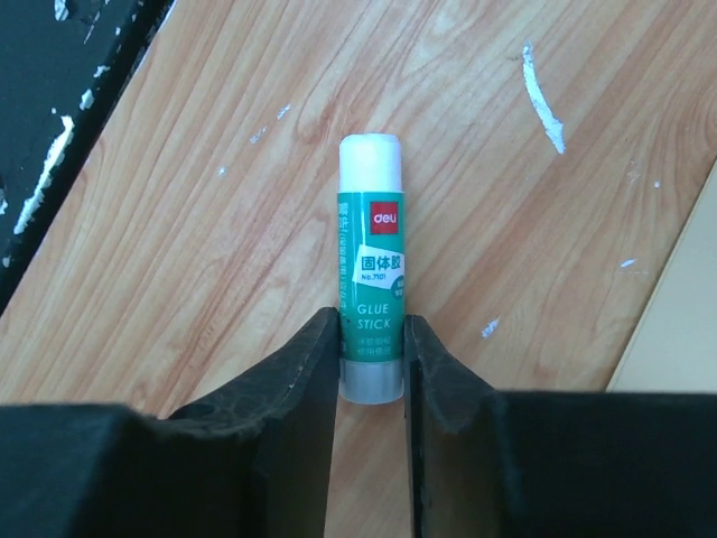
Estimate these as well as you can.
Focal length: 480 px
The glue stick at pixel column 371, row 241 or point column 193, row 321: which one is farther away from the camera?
point column 193, row 321

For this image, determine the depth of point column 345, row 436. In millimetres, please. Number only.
159

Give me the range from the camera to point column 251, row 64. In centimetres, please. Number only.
14.9

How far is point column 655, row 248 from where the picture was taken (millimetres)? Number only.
140

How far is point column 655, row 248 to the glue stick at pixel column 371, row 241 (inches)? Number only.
3.4

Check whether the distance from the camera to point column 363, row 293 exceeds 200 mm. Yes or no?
No.

